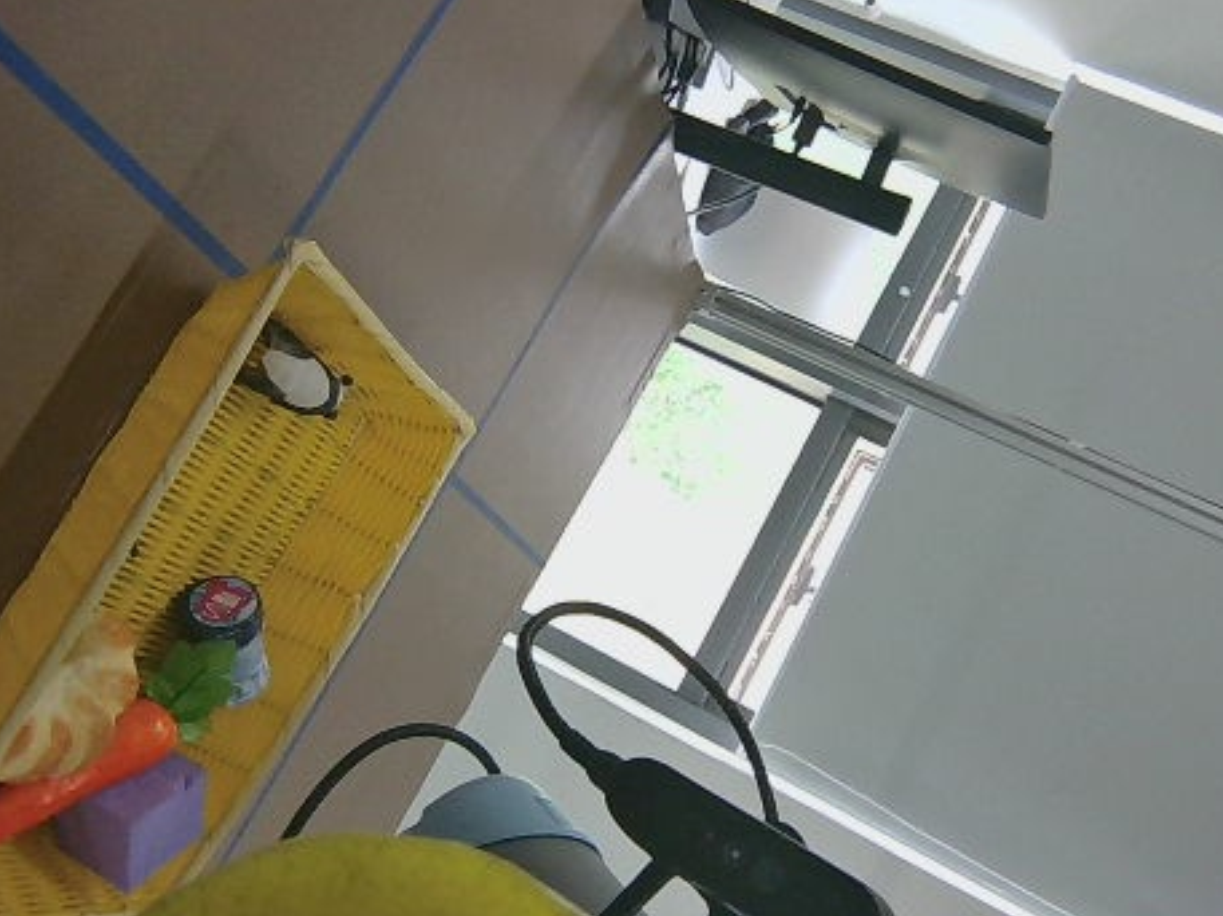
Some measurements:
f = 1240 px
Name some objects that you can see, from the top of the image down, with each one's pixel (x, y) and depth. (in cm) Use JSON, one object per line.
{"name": "black and white object", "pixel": [290, 373], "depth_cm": 70.8}
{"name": "small bottle", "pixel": [215, 606], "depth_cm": 76.6}
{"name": "green leafy vegetable", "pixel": [196, 678], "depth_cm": 75.8}
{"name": "purple block", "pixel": [135, 826], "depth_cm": 71.6}

